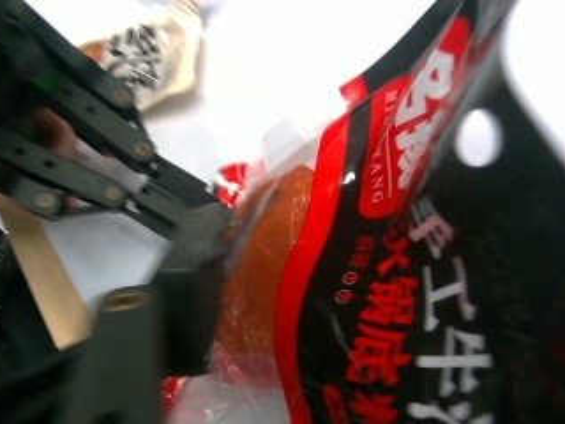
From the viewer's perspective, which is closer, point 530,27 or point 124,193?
point 124,193

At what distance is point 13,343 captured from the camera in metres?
0.260

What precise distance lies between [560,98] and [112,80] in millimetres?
178

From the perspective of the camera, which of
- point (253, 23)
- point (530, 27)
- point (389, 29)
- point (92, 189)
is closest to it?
point (92, 189)

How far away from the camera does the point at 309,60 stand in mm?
208

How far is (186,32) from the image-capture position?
24.0 centimetres

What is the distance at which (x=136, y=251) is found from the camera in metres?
0.190

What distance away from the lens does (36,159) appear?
0.138 meters

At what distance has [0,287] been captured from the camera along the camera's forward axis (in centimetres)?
27.7

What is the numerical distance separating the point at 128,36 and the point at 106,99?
13.0 cm

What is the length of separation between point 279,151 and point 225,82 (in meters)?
0.067

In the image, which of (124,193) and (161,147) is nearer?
(124,193)

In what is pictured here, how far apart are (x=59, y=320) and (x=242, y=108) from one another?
0.472 ft

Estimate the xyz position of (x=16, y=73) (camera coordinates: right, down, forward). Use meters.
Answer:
(-0.096, -0.050, 0.136)

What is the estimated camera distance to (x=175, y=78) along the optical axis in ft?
0.733

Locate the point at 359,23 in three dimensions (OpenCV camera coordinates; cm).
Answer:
(4.2, -10.2, 20.8)

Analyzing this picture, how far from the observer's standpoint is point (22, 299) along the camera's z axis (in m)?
0.264

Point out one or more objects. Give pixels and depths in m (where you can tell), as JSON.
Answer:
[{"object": "tan snack packet", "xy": [145, 53], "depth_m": 0.245}, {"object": "red sauce packet", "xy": [398, 219]}]
